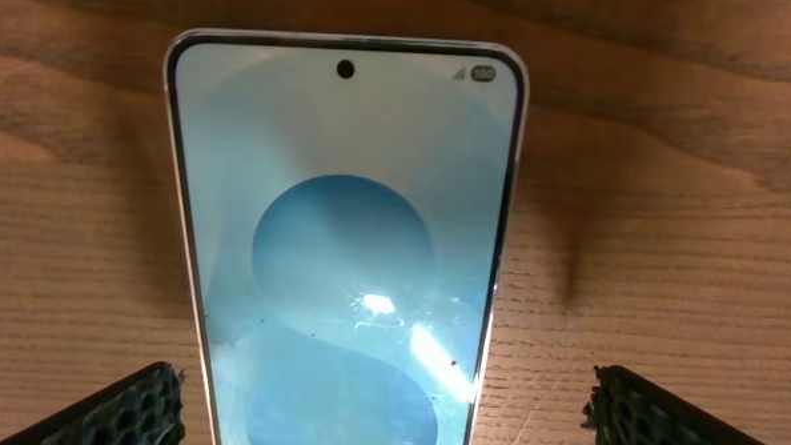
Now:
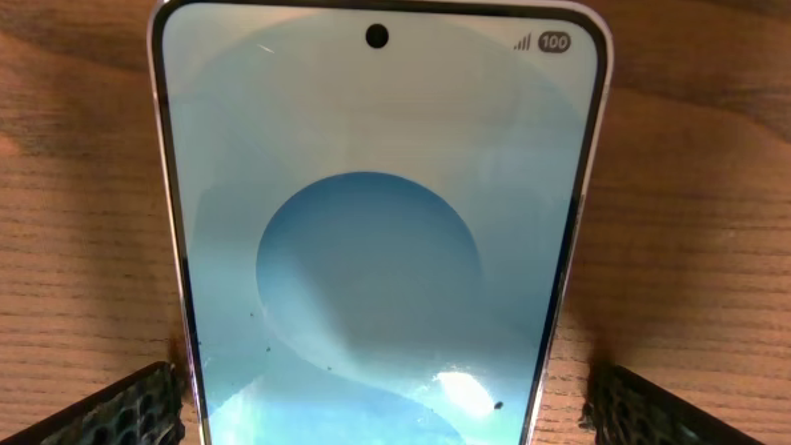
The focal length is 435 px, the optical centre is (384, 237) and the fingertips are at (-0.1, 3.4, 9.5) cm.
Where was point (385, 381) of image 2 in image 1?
[359, 344]
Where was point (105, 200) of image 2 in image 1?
[126, 199]
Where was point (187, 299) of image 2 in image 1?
[195, 280]
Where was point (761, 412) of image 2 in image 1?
[670, 368]
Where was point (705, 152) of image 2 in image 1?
[611, 156]
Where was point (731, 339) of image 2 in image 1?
[643, 307]
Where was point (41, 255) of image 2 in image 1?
[70, 245]
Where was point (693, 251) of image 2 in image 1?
[608, 235]
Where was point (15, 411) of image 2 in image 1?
[46, 379]
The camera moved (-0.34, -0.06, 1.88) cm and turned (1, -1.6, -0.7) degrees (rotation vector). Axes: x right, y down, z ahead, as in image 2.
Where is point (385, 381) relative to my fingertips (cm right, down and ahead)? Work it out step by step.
In image 1: (359, 344)
Lens distortion: small
Corrected for the turn = (359, 344) rotated by (-1, 1.6, 0.7) degrees = (370, 352)
Shift in y = 352 - 381 = -29 px
Pixels from centre = 352 - 237 = 115 px
Depth = (focal length * move down - pixels from centre * move ahead) / shift = (435 * (-0.06) - 115 * 1.88) / (-29) = (-26.1 - 216.2) / (-29) = -242.3 / (-29) = 8.4 cm
Right of the camera = (x - centre x) * depth / focal length = (385 - 384) * 8.4 / 435 = 0.0 cm
Down from the camera = (y - centre y) * depth / focal length = (381 - 237) * 8.4 / 435 = 2.8 cm
Offset = (right, down, depth) - fingertips = (0.0, 2.8, 8.4) - (-0.1, 3.4, 9.5) = (0.1, -0.6, -1.1) cm
Between the fingers? maybe
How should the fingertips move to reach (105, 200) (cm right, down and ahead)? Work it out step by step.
In image 1: (126, 199)
Lens distortion: small
Corrected for the turn = (126, 199) rotated by (-1, 1.6, 0.7) degrees = (143, 204)
Shift in x = 143 - 105 = 38 px
Pixels from centre = 143 - 384 = -241 px
Depth = (focal length * move right - pixels from centre * move ahead) / shift = (435 * (-0.34) - (-241) * 1.88) / 38 = (-147.9 - (-453.08)) / 38 = 305.18 / 38 = 8.0 cm
Right of the camera = (x - centre x) * depth / focal length = (105 - 384) * 8.0 / 435 = -5.1 cm
Down from the camera = (y - centre y) * depth / focal length = (200 - 237) * 8.0 / 435 = -0.7 cm
Offset = (right, down, depth) - fingertips = (-5.1, -0.7, 8.0) - (-0.1, 3.4, 9.5) = (-5.0, -4.1, -1.5) cm
Between the fingers? no
